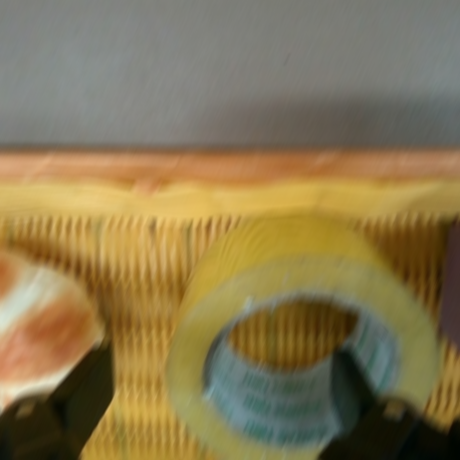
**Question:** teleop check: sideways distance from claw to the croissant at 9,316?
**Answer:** 8.9 cm to the left

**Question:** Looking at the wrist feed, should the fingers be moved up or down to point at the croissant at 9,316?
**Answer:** up

